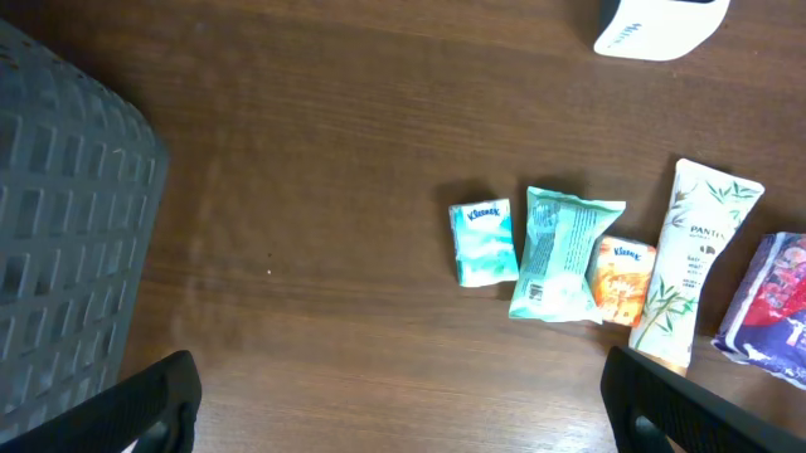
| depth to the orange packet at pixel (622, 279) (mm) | 375 |
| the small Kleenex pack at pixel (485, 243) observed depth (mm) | 365 |
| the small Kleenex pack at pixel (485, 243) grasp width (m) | 0.053 |
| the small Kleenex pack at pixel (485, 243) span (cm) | 7.5 |
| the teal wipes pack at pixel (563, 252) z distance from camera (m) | 0.356 |
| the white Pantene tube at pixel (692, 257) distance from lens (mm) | 360 |
